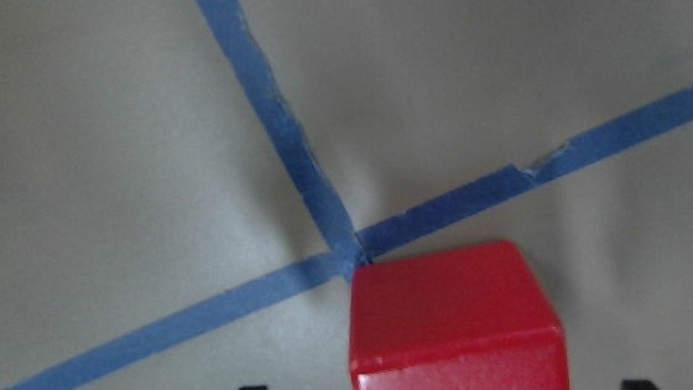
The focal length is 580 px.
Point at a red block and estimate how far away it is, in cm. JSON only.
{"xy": [458, 352], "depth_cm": 12.6}
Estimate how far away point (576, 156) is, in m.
0.163
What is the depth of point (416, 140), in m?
0.160
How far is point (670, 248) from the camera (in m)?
0.173
